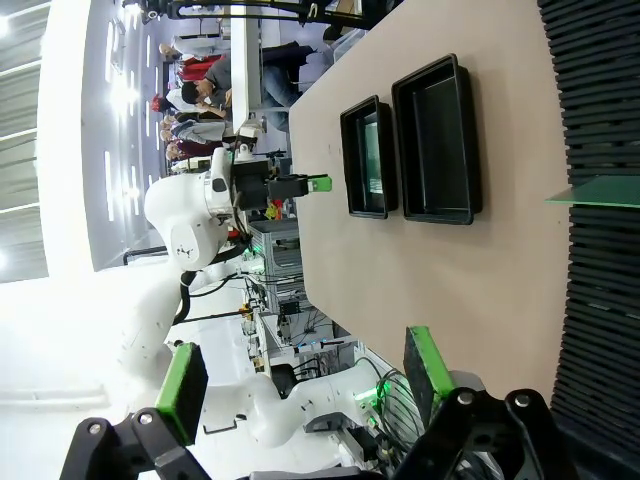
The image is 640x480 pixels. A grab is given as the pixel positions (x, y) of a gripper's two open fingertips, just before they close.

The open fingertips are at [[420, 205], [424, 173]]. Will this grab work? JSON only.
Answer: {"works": false, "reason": "too_narrow"}

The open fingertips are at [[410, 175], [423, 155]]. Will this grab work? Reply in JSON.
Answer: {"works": true}

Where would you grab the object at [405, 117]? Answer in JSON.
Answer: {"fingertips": [[424, 230], [427, 198]]}

